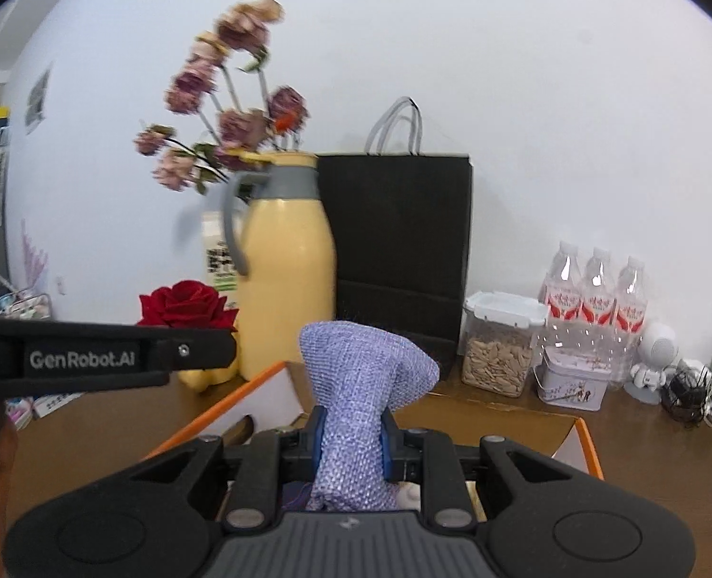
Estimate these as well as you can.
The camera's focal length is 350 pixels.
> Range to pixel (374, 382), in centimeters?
13.2 centimeters.
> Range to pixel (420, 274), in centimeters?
50.1 centimeters.
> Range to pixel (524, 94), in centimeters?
47.8 centimeters.
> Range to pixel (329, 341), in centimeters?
16.4 centimeters.
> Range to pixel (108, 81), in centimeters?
83.0 centimeters.
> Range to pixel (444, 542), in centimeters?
4.5 centimeters.
